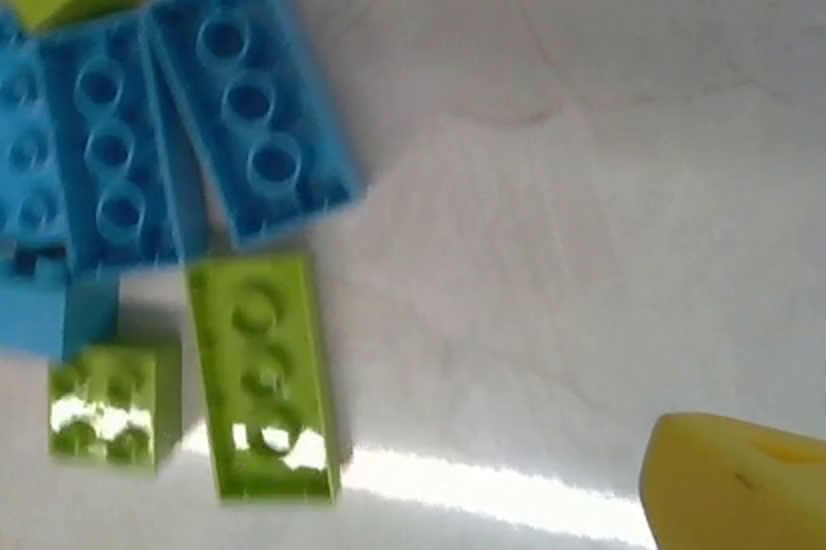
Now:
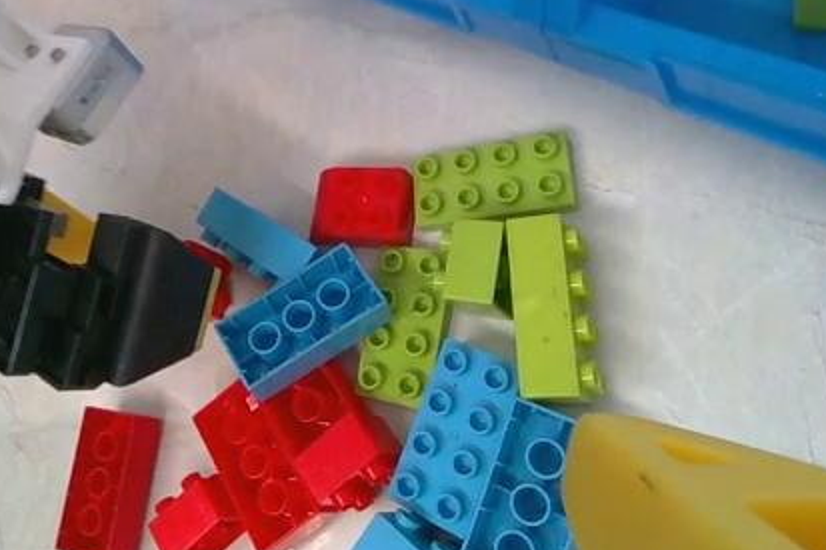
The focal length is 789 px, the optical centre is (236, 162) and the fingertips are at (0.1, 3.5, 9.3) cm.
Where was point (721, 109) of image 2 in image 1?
out of view
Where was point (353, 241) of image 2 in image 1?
out of view
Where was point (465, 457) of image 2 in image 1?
[22, 147]
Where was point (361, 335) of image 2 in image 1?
out of view
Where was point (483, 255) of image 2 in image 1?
out of view
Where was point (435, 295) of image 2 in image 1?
out of view
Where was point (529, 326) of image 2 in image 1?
out of view
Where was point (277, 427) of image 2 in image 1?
out of view
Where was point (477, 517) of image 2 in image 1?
[65, 203]
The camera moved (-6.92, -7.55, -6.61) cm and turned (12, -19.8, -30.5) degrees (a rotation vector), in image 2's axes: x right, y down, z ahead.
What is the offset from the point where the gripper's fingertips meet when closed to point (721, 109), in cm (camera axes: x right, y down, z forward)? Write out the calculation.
Match in image 1: out of view, so can't triangulate
Depth by eye ≈ 26.7 cm
Right of the camera ≈ 16.6 cm
Down from the camera ≈ -1.8 cm
Offset = (right, down, depth) − fingertips = (16.6, -1.8, 26.7) − (0.1, 3.5, 9.3) = (16.5, -5.3, 17.4) cm
If I closed now, would that point be between the fingertips? no
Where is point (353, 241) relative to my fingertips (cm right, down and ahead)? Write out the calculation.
Match in image 1: out of view, so can't triangulate
Depth by eye ≈ 34.4 cm
Right of the camera = (x − centre x) × depth / focal length = (353 − 236) × 34.4 / 789 = 5.1 cm
Down from the camera = (y − centre y) × depth / focal length = (241 − 162) × 34.4 / 789 = 3.4 cm
Offset = (right, down, depth) − fingertips = (5.1, 3.4, 34.4) − (0.1, 3.5, 9.3) = (5.0, -0.1, 25.1) cm
If I closed now, would that point be between the fingertips? no
